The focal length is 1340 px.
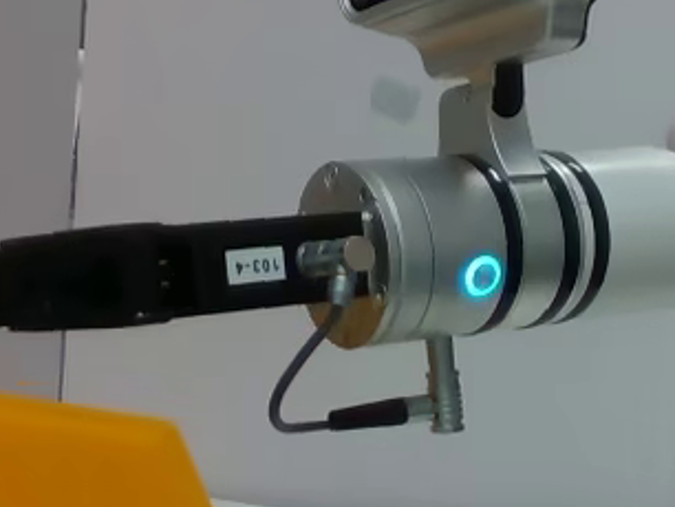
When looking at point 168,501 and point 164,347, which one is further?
point 164,347

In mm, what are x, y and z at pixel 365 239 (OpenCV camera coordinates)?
(9, -5, 430)

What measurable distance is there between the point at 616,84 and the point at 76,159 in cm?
33.4

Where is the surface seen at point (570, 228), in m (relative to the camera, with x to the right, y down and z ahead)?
(0.081, -0.009, 0.469)

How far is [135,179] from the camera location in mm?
846

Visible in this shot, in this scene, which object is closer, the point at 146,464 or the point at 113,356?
the point at 146,464

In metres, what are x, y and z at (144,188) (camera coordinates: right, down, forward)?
(-0.120, -0.040, 0.846)

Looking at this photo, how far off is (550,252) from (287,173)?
1.264 ft

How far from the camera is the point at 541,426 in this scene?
2.684ft

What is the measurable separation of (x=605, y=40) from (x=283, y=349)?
26.9 cm

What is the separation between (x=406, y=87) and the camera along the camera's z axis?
816 mm

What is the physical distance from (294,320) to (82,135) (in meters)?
0.174

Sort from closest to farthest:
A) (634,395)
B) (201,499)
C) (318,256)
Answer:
1. (318,256)
2. (201,499)
3. (634,395)

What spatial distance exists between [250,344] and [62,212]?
0.468 feet

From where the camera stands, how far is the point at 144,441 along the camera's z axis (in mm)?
533

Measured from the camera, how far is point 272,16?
0.825 meters

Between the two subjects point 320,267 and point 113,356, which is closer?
point 320,267

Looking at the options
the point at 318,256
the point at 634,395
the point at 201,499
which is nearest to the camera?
the point at 318,256

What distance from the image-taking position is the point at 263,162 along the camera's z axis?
83.4 cm

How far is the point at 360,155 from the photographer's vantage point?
32.44 inches

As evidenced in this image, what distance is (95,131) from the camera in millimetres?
847

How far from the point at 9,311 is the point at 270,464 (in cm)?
47.5

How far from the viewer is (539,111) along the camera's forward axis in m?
0.803
